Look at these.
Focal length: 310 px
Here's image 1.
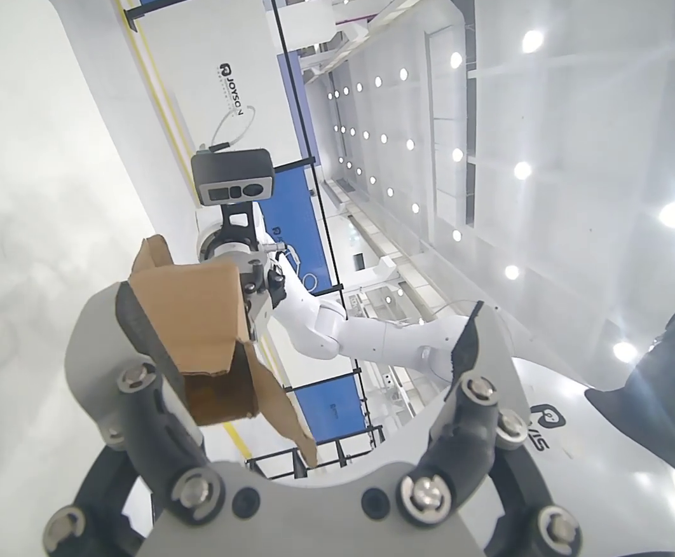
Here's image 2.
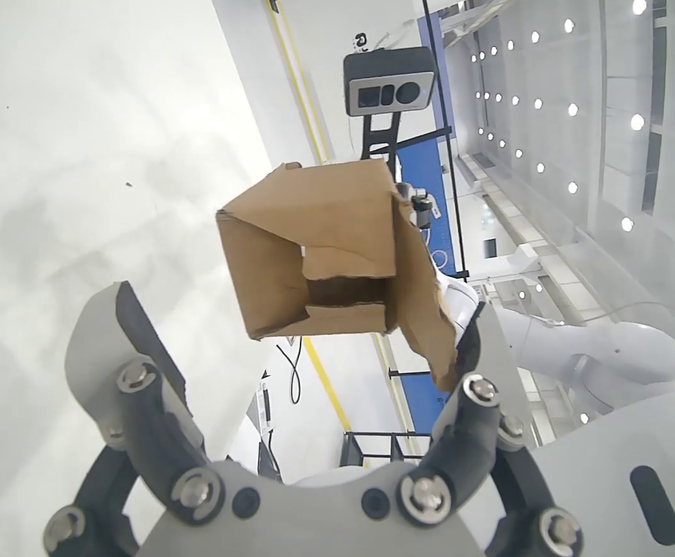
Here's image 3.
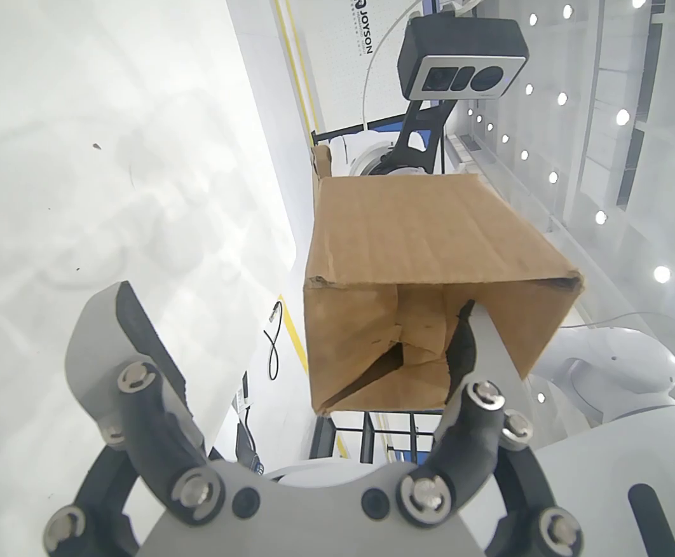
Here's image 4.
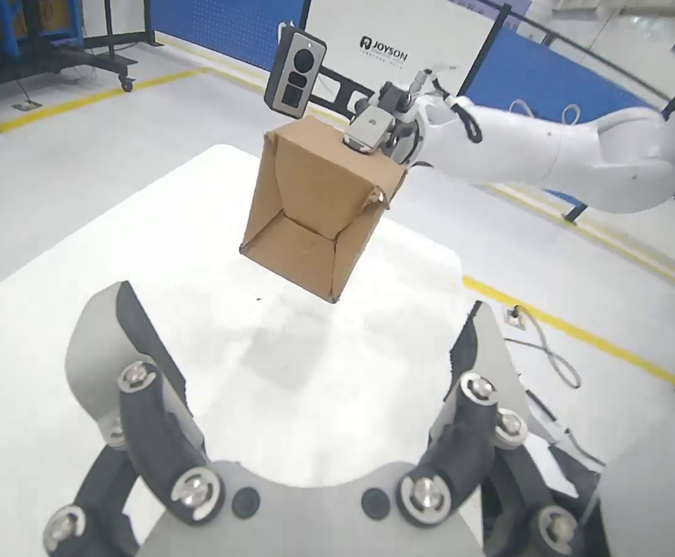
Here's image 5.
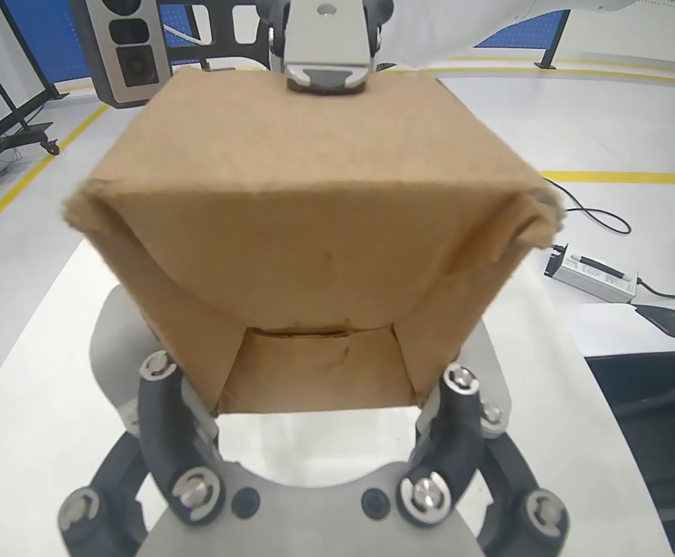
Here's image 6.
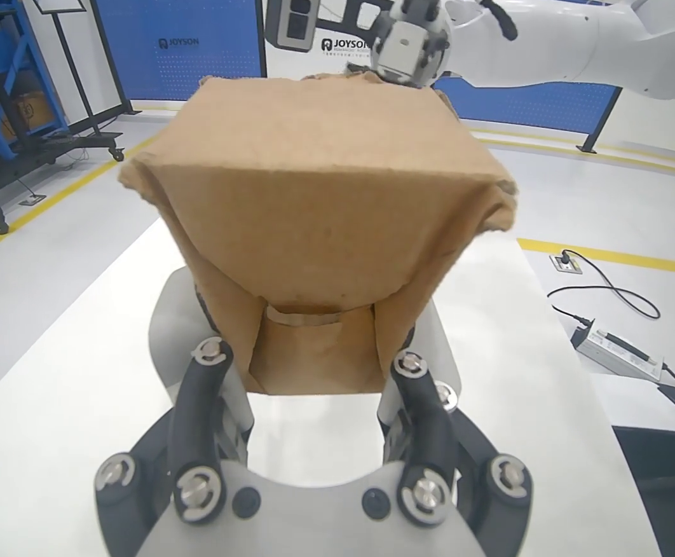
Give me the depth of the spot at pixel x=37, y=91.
2.01 m
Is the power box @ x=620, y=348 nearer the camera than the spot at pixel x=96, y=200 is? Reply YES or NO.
YES
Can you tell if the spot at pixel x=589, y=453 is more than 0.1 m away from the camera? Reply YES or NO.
YES
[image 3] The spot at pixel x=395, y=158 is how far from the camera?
0.27 m
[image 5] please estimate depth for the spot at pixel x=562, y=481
0.23 m
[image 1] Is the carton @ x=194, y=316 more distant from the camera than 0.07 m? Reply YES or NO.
YES
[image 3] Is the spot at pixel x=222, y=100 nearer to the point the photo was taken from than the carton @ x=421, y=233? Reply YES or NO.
NO
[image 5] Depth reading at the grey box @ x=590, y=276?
1.06 m
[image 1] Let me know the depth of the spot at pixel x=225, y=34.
2.34 m
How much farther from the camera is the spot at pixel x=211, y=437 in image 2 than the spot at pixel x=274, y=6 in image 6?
0.13 m
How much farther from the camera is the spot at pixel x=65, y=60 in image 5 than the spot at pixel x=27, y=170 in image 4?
1.16 m
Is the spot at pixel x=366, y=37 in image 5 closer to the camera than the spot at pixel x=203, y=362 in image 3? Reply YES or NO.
YES
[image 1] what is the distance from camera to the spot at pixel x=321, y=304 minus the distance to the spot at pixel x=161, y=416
0.49 m
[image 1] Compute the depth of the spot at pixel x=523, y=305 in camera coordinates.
4.72 m
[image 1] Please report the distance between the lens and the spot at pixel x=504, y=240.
4.72 m
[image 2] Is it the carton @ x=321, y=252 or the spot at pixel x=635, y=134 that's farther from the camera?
the spot at pixel x=635, y=134
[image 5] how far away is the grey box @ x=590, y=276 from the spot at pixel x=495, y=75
2.21 m
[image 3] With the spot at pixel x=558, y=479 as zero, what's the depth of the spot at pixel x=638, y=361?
0.09 m
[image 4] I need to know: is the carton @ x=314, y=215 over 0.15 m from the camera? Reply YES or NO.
YES
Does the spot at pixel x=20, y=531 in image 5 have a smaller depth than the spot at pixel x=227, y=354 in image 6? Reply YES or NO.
NO
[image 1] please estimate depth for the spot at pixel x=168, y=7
2.20 m
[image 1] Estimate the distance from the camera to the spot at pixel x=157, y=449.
0.06 m
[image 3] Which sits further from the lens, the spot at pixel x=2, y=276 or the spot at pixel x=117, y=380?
the spot at pixel x=2, y=276
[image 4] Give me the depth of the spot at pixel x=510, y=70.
2.36 m
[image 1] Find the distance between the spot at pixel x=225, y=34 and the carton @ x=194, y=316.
3.04 m
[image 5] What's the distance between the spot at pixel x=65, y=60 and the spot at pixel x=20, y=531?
3.68 m
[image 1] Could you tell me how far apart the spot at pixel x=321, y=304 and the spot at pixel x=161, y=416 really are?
0.49 m
